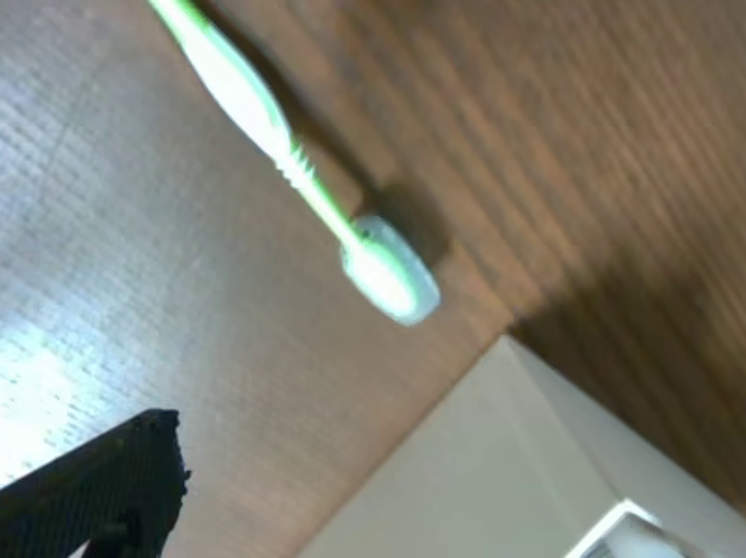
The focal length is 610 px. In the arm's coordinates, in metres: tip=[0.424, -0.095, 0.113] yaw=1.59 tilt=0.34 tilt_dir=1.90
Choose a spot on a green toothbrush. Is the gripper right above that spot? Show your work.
Green toothbrush: pixel (389, 276)
Going straight down, the gripper lands at: (347, 220)
Offset right in the picture ≈ 0.012 m
Offset up in the picture ≈ -0.019 m
Picture right, in the arm's axes = (cos(yaw), sin(yaw)) = (cos(1.59), sin(1.59)) = (-0.019, 1.000)
Picture up, in the arm's axes = (-sin(yaw), cos(yaw)) = (-1.000, -0.019)
Move = offset right · picture right + offset up · picture up = 0.012 · (-0.019, 1.000) + (-0.019) · (-1.000, -0.019) = (0.019, 0.012) m
New position = tip + move = (0.424, -0.095) + (0.019, 0.012) = (0.443, -0.083) m
Length of the move = √(0.019² + 0.012²) = 0.022 m
Lined up (within 0.02 m)? 0.022 ≥ 0.02, so no
